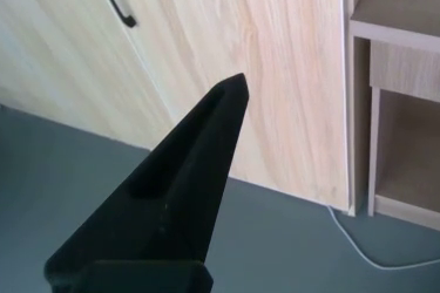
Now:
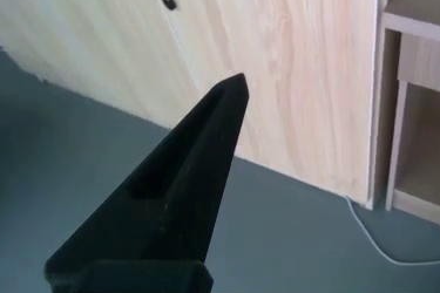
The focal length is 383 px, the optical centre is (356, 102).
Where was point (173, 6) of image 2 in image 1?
[132, 23]
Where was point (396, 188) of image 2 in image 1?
[376, 193]
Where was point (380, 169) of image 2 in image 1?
[360, 175]
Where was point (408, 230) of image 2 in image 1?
[392, 234]
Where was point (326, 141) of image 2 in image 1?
[303, 151]
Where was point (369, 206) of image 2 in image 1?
[351, 213]
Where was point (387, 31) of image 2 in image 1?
[356, 38]
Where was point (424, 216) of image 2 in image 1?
[407, 219]
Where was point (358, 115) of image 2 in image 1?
[333, 124]
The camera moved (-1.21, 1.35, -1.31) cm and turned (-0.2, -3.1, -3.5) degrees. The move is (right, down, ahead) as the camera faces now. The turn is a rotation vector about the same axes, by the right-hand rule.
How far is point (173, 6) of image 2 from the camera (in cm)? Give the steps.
Match in image 1: (132, 23)
Lens distortion: small
Corrected for the turn = (132, 23) rotated by (0.2, 3.1, 3.5) degrees = (164, 11)
Disparity in x = 164 - 173 = -9 px, too small to triangulate
Depth ≈ 73.9 cm
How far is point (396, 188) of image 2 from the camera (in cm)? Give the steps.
Match in image 1: (376, 193)
Lens distortion: small
Corrected for the turn = (376, 193) rotated by (0.2, 3.1, 3.5) degrees = (391, 194)
Disparity in y = 194 - 188 = 6 px, too small to triangulate
Depth ≈ 104.7 cm
